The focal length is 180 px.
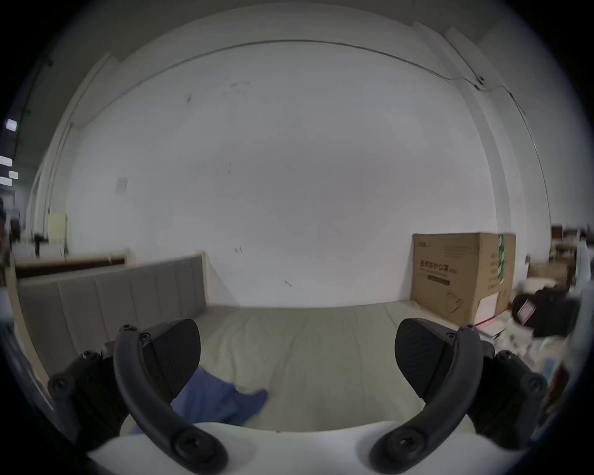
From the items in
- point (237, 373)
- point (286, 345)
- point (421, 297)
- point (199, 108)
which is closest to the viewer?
point (237, 373)

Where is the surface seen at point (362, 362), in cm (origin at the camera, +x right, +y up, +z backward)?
(24.0, -45.9, -51.5)

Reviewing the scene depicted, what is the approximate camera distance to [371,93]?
1.105m

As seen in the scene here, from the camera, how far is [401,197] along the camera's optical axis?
113.6cm

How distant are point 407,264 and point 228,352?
4.170 ft

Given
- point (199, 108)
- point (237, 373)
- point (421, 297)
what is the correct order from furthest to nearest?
1. point (199, 108)
2. point (421, 297)
3. point (237, 373)

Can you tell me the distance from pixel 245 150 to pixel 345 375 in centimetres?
140.3

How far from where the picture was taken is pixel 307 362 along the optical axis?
54.7 cm

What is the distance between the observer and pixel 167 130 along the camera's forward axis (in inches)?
45.02

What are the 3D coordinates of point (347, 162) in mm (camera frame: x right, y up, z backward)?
(352, 538, -1137)

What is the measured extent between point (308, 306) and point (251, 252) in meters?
0.531

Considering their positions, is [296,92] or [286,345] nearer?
[286,345]

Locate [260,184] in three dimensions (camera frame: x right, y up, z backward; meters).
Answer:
(-0.248, 0.368, -1.148)

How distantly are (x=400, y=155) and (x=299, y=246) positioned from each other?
3.469 feet

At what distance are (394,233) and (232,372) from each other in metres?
1.249

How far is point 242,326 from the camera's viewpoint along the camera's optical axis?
84.0 centimetres

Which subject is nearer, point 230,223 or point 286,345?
point 286,345

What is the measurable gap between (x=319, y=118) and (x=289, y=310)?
54.81 inches

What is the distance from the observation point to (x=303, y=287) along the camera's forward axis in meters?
1.144

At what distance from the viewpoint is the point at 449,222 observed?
1132mm

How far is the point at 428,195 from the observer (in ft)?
3.711

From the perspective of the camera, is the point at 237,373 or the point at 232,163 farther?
the point at 232,163

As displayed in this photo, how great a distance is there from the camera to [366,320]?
867mm
